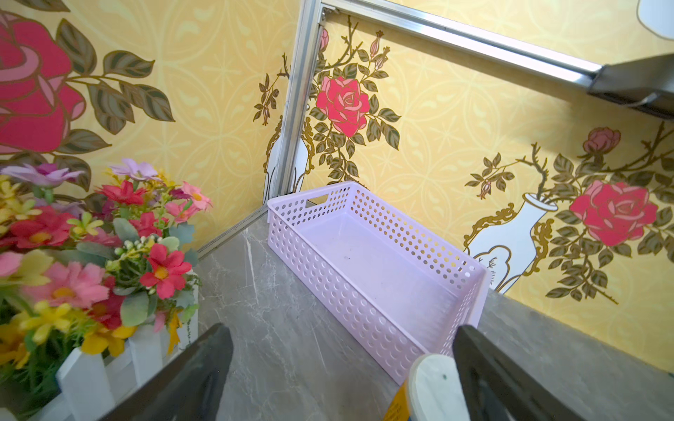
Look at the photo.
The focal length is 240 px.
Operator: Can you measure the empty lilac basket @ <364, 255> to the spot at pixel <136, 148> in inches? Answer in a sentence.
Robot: I'd say 15.6 in.
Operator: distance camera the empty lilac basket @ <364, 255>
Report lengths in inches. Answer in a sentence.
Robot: I'd say 19.3 in.
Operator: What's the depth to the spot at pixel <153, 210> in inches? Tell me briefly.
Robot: Roughly 7.6 in.
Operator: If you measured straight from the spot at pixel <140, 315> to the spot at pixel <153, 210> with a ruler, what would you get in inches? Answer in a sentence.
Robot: They're about 3.6 in apart.
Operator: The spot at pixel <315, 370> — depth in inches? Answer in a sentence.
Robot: It's 11.1 in away.
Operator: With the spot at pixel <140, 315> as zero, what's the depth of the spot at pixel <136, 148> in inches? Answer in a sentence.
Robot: It's 5.3 in farther away.
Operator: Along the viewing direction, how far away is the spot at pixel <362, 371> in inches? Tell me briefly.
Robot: About 11.7 in.
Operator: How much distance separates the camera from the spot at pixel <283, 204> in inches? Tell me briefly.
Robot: Looks like 16.5 in.
